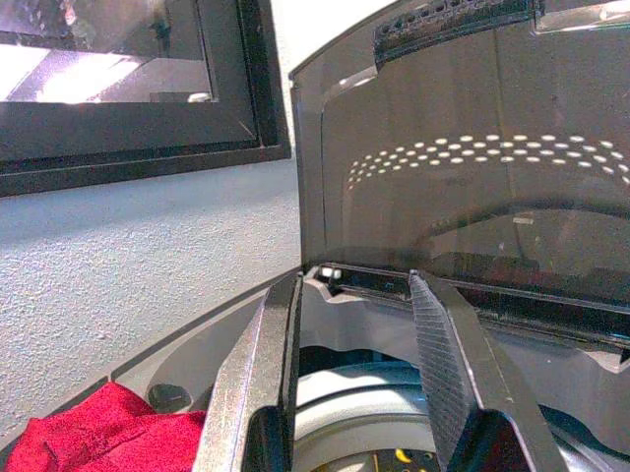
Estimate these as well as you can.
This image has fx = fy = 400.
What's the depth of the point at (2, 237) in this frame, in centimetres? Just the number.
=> 43.3
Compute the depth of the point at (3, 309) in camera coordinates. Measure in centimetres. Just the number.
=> 43.3
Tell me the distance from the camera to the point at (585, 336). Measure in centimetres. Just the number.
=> 32.2
